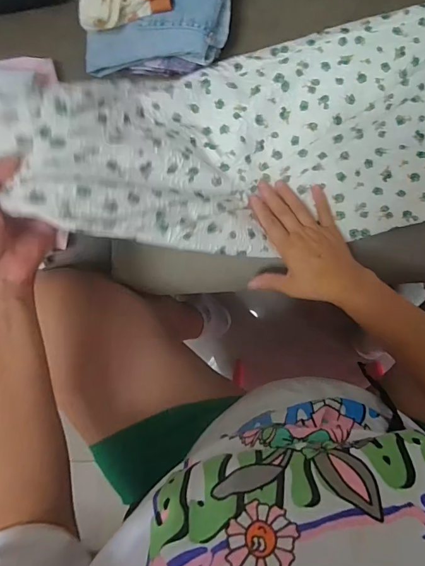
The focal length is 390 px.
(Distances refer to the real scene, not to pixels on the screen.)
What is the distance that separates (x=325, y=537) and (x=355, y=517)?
0.020 meters

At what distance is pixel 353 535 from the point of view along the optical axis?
0.227 metres

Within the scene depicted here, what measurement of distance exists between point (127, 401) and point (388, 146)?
444 millimetres

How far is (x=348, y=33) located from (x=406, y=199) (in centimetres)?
22.8

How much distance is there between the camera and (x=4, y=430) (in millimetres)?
350

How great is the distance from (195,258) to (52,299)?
0.183 meters

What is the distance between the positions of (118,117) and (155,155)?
0.184 ft

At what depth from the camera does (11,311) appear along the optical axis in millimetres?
343

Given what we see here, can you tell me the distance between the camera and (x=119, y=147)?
1.208ft

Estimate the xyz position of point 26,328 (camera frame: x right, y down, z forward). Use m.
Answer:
(-0.146, 0.030, 0.354)

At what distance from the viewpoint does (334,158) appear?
452mm

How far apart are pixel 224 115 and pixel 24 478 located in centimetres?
40.3

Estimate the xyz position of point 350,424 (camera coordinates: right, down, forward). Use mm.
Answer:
(142, 135, 392)

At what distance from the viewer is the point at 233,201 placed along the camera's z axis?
448mm

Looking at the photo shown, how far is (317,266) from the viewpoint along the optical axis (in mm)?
420

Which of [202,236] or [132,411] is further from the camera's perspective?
[132,411]

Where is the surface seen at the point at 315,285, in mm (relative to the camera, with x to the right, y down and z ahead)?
(119, -3, 423)

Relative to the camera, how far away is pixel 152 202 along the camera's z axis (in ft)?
1.249

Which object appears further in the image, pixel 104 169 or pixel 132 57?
pixel 132 57

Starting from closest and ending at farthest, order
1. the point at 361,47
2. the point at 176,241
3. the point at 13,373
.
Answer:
the point at 13,373 < the point at 176,241 < the point at 361,47

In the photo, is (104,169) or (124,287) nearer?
(104,169)

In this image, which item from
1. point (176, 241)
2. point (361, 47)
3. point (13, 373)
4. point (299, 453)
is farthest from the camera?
point (361, 47)

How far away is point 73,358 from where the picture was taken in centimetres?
48.4
